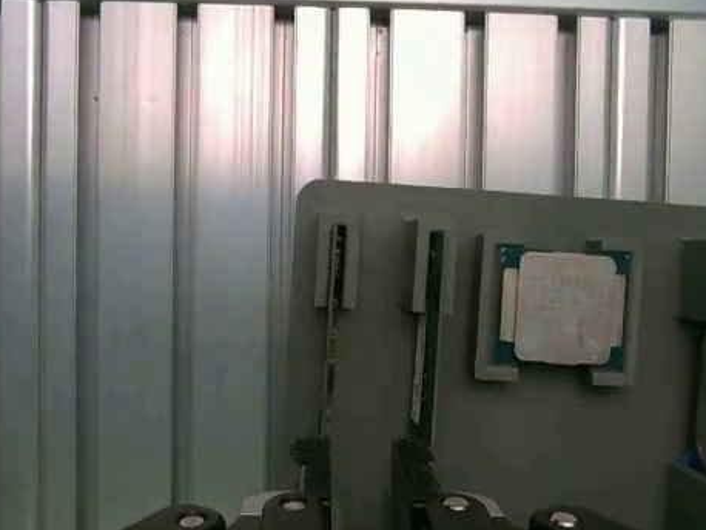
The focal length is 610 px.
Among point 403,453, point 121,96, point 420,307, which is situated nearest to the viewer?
point 403,453

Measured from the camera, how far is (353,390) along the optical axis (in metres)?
0.244

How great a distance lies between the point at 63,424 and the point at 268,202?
0.406ft

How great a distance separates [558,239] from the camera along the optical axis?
251 mm

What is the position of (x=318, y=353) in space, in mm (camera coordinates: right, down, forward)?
(-14, 35, 242)

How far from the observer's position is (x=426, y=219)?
0.224 metres

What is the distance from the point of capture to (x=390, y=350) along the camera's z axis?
245mm

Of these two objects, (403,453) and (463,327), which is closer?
(403,453)

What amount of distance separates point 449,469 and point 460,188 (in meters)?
0.114

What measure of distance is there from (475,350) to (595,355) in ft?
0.152

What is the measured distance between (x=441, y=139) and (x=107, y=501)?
20.3cm

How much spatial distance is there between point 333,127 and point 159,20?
0.084 m

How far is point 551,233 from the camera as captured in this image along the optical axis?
251 mm

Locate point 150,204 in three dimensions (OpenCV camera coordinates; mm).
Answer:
(-83, -25, 245)

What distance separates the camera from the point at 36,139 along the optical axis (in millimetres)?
241

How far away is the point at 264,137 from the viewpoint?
0.248 metres

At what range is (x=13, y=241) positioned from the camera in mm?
239

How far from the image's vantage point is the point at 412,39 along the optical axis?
0.253 metres

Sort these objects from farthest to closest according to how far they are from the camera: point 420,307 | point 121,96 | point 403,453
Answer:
1. point 121,96
2. point 420,307
3. point 403,453

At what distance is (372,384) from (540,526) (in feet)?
0.478

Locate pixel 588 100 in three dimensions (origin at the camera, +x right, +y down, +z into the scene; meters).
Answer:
(0.099, -0.069, 0.260)

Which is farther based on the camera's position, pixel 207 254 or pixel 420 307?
pixel 207 254

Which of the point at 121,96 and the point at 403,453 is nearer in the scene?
the point at 403,453
